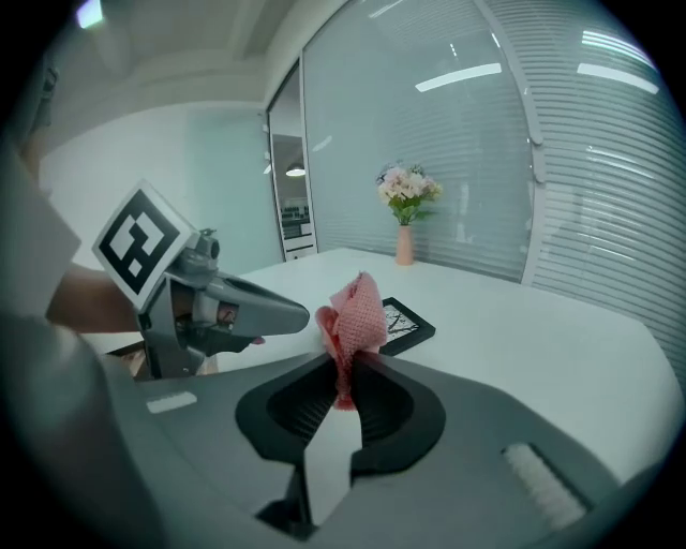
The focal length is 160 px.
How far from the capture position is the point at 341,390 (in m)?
0.097

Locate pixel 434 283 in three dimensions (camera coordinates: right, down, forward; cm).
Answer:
(22.4, 3.5, 37.4)

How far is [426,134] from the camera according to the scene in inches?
15.60

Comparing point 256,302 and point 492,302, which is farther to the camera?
point 492,302

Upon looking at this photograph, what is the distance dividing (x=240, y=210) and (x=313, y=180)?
107.4 centimetres

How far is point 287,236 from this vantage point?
2114 millimetres

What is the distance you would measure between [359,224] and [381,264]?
0.296 meters

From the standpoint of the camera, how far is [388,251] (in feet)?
2.189

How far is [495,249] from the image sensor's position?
1.160ft

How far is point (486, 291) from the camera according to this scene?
0.307m

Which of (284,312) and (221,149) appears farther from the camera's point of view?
(221,149)

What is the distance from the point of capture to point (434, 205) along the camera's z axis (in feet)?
1.518

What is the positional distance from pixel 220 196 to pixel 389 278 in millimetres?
1851

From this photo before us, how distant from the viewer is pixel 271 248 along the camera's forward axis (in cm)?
180.7

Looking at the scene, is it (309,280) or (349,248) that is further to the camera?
(349,248)

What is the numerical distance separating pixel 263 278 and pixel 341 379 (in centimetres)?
49.3

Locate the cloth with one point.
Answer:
[353,316]

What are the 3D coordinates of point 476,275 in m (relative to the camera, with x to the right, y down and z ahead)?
(0.378, 0.015, 0.391)
